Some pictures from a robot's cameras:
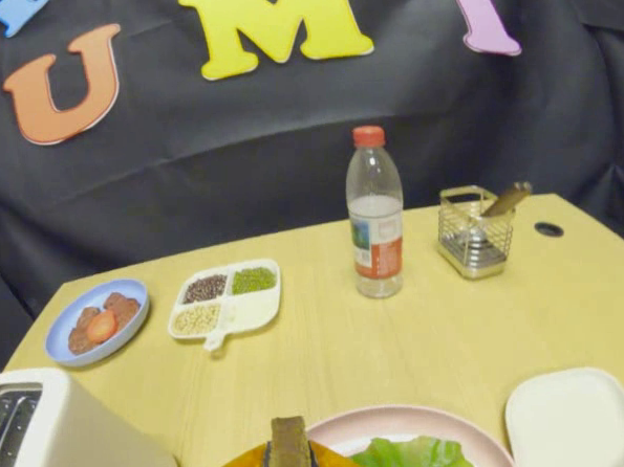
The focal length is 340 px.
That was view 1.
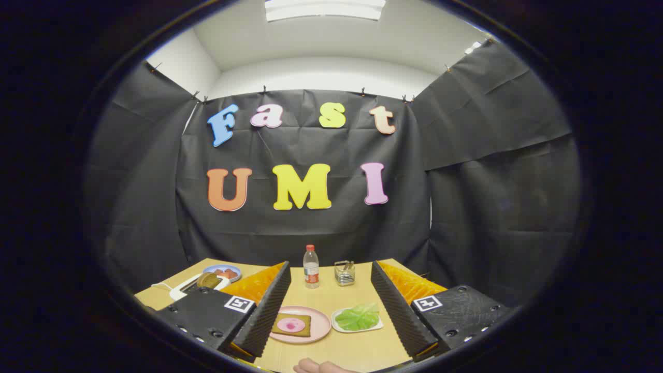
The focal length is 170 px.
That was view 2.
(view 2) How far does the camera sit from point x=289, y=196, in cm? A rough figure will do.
98
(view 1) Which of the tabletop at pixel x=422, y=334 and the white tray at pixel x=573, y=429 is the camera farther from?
tabletop
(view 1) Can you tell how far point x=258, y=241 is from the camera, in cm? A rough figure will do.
64
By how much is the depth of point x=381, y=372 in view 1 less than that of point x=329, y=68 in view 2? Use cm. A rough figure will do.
83
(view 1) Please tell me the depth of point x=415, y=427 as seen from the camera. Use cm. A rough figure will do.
23
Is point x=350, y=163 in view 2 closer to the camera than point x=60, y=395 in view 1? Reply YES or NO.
NO
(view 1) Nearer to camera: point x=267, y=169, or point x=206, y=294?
point x=206, y=294
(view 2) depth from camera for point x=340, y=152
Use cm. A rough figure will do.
108
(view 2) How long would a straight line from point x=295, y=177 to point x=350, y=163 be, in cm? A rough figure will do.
37
